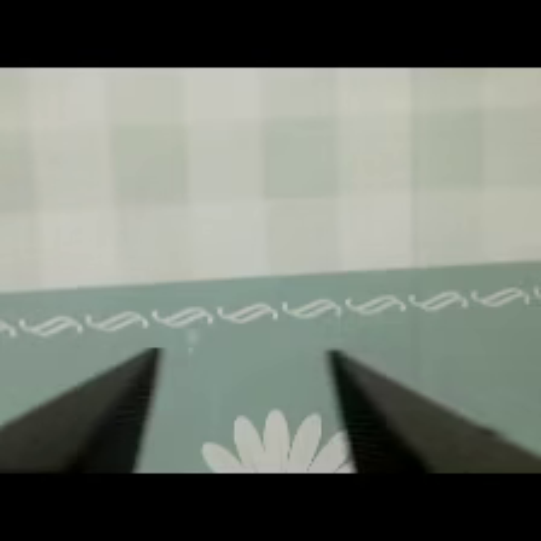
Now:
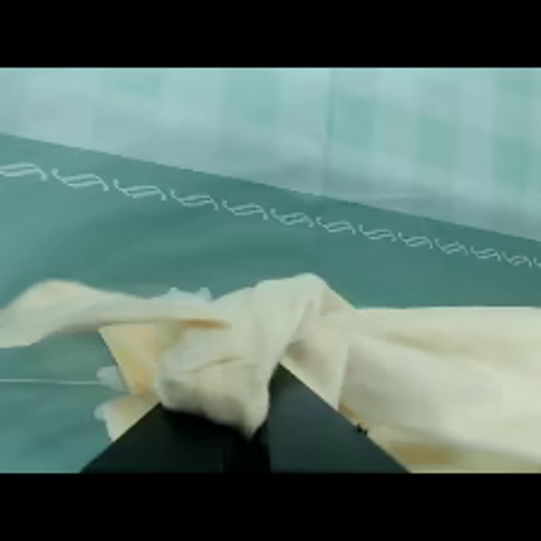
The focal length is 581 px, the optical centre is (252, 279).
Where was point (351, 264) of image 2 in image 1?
[464, 345]
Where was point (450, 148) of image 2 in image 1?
out of view
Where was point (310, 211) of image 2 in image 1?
[398, 290]
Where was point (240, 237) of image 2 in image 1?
[311, 343]
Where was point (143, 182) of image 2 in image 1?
[189, 305]
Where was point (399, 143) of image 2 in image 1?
[523, 169]
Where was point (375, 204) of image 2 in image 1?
[492, 259]
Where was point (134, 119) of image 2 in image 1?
[168, 236]
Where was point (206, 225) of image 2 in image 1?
[268, 337]
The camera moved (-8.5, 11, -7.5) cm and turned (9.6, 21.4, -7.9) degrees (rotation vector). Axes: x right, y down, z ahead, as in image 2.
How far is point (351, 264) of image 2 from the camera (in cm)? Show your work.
In image 1: (464, 345)
Lens distortion: small
With the camera's turn undone = (464, 345) rotated by (-9.6, -21.4, 7.9) degrees = (224, 454)
Parallax in y = 454 - 264 = 190 px
Pixels from centre = 454 - 279 = 175 px
Depth = (focal length * move down - pixels from centre * move ahead) / parallax = (581 * 11 - 175 * (-7.5)) / 190 = (6391 - (-1312.5)) / 190 = 7703.5 / 190 = 40.5 cm
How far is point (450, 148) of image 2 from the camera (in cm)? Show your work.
In image 1: out of view, so can't triangulate
Estimated depth: about 45.1 cm
